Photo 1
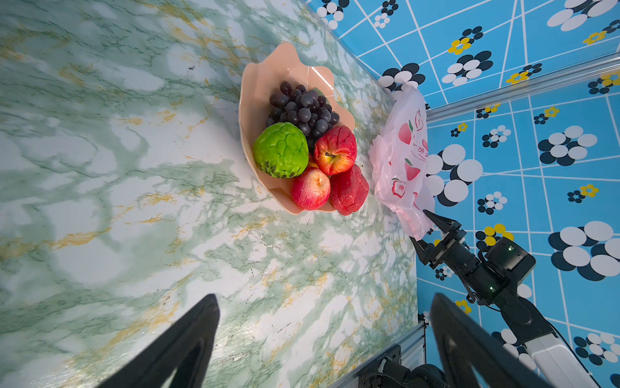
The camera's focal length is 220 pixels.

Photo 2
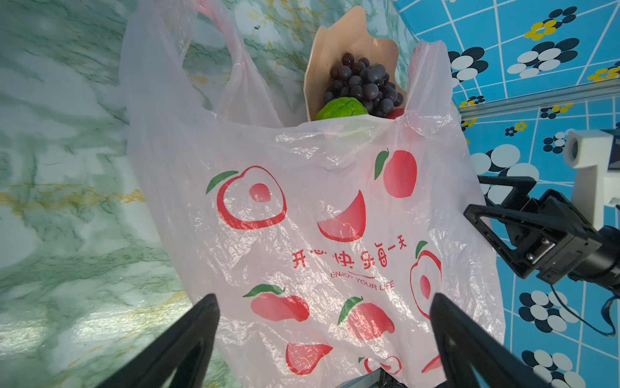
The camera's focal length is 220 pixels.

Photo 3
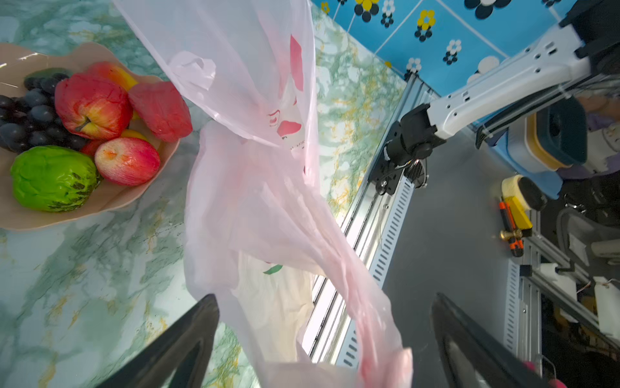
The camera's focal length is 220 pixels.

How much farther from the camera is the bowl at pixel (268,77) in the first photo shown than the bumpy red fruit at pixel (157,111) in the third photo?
4.8 cm.
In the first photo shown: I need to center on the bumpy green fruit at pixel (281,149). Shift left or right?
Left.
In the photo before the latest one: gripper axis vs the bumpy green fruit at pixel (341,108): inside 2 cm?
No.
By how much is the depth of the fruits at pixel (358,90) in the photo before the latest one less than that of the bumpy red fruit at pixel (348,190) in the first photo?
6.4 cm.
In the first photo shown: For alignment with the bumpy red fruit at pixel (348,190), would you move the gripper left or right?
Right.
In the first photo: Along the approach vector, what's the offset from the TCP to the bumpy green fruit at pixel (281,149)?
19.7 cm.
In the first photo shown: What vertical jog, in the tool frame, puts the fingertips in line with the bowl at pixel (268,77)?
7.0 cm up.
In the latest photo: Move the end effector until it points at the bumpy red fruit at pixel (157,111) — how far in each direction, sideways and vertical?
21.4 cm to the left, then 3.5 cm up.
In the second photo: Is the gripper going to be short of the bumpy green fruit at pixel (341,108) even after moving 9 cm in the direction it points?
Yes.
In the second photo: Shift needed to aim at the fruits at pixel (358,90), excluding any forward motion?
4.9 cm to the right, then 5.7 cm up.
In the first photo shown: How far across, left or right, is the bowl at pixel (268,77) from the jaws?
8.0 cm to the left.
